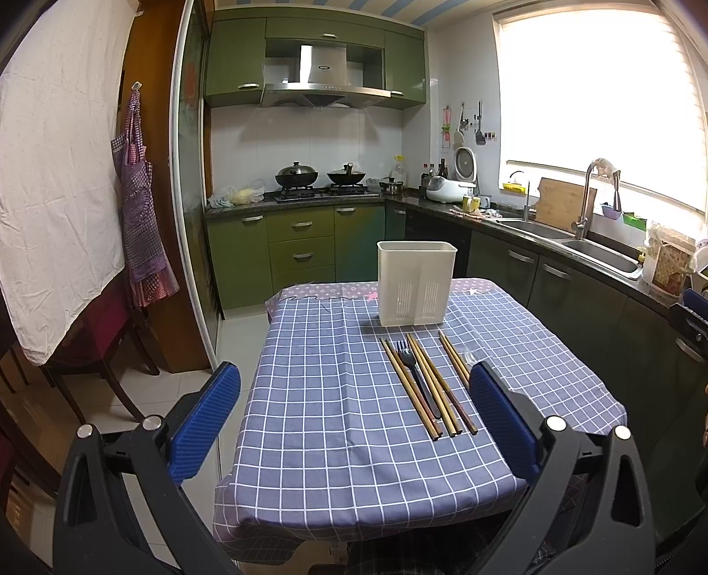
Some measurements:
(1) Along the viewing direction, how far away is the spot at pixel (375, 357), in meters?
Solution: 0.462m
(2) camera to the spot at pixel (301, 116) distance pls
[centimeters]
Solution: 200.7cm
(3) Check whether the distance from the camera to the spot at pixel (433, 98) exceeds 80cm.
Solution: Yes
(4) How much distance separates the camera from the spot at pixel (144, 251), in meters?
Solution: 0.976m
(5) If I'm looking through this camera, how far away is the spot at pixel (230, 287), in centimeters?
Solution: 185.6cm
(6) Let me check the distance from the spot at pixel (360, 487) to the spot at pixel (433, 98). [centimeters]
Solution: 253.0cm
